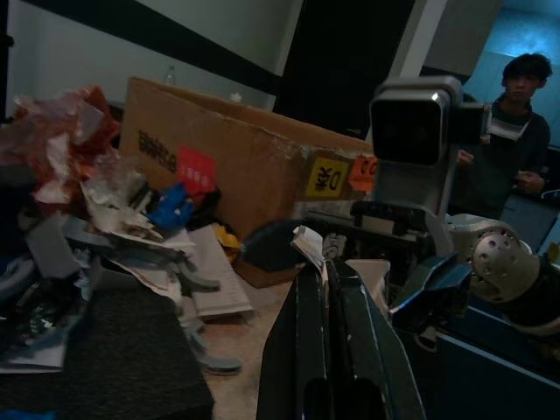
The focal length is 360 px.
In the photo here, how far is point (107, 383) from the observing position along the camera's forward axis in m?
0.199

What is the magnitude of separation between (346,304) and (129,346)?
204 mm

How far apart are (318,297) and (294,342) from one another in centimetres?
1.4

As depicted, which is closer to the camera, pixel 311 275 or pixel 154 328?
pixel 311 275

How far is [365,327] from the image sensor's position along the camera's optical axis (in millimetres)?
73

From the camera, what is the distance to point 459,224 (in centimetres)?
27.5

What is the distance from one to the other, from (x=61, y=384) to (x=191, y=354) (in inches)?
3.13

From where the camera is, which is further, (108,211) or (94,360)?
(108,211)

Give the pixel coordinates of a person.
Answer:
[515,131]

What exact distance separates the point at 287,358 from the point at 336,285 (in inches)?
0.88

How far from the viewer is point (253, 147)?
39.2 cm

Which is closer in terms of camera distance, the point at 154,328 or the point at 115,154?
the point at 154,328

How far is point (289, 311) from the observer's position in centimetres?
8.5

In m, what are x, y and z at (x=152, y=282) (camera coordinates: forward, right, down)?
(0.315, -0.117, 0.064)

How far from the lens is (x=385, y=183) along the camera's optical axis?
23.1cm

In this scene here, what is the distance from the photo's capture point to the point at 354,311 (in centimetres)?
7.7

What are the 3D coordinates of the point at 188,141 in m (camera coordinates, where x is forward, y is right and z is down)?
(0.486, -0.131, -0.093)

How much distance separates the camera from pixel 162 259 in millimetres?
341
